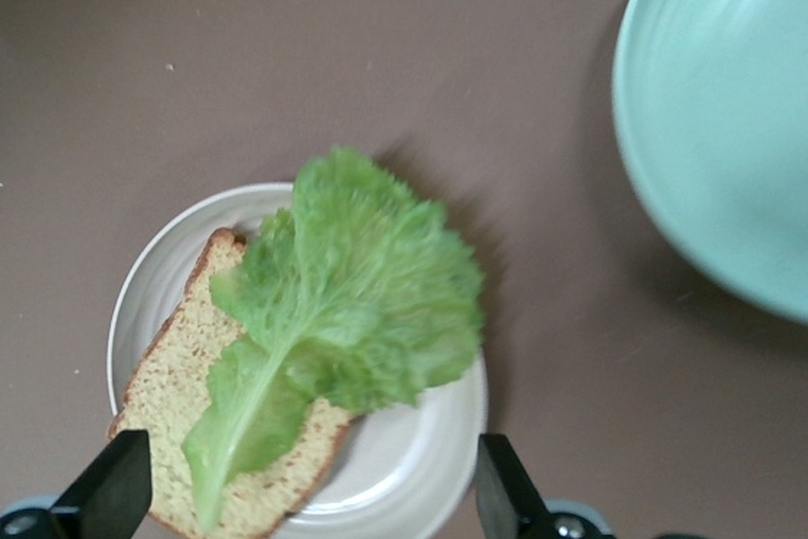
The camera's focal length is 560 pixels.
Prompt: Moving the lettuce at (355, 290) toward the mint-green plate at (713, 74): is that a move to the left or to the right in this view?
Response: Right.

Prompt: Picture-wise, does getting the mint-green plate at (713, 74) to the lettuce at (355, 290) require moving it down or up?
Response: Down.

